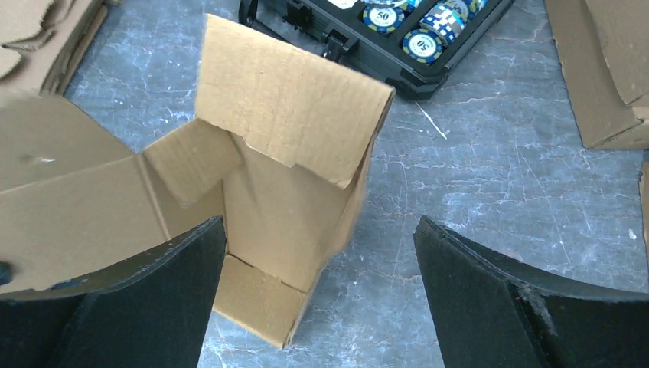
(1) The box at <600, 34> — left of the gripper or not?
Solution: No
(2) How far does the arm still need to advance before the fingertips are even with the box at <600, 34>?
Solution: 9 inches
